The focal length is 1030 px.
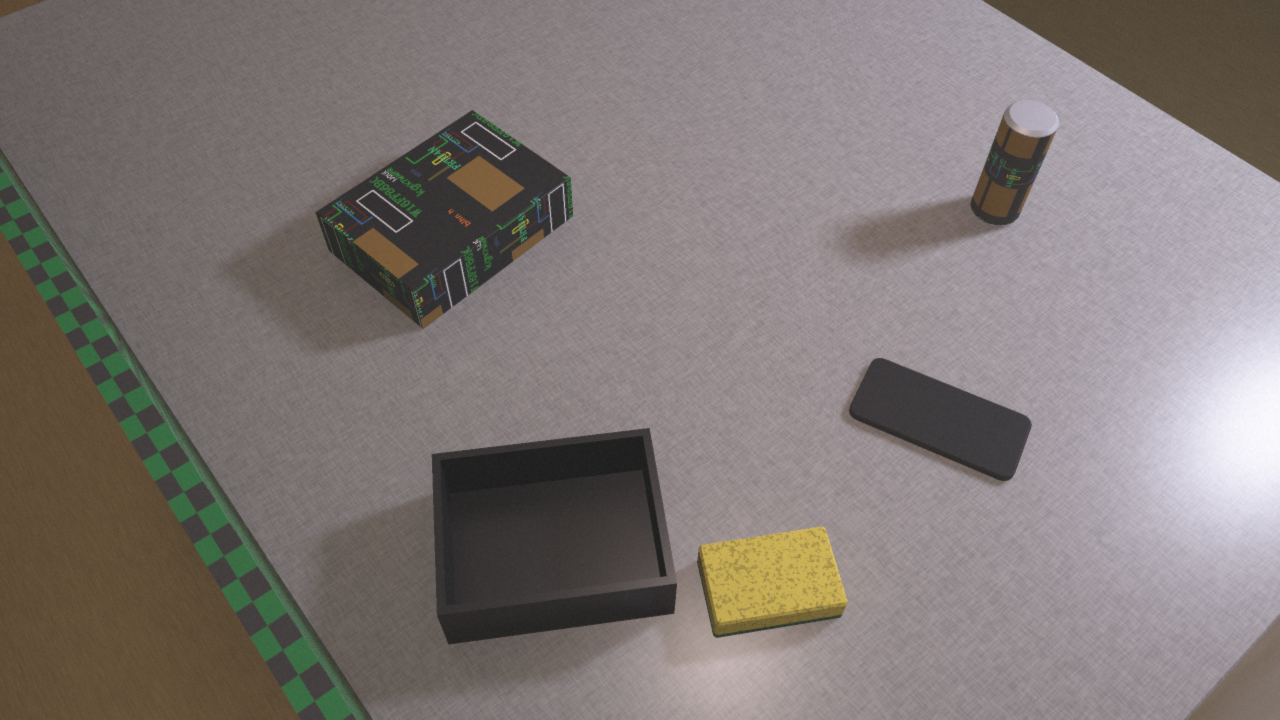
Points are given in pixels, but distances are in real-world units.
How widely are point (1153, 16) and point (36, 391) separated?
2.697 m

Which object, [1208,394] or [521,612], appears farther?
[1208,394]

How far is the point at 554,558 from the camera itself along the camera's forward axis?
88.0cm

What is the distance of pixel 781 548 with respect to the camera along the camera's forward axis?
859 mm

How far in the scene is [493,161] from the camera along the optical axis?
1081 mm

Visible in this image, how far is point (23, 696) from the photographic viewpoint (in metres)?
1.604

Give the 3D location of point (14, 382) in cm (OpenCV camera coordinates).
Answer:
(-117.8, 4.2, 194.7)

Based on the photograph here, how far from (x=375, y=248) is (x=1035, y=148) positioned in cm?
65.5

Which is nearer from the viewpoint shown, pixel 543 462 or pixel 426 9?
pixel 543 462

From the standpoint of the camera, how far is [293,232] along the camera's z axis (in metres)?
1.100

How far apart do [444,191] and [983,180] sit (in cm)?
56.0

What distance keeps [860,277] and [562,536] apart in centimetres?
41.8

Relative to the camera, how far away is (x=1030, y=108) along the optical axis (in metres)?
1.023

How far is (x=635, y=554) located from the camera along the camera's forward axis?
2.896 feet

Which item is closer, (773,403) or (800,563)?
(800,563)

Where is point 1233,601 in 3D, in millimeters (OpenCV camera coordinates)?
(497, 202, 865)

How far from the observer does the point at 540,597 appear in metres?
0.797
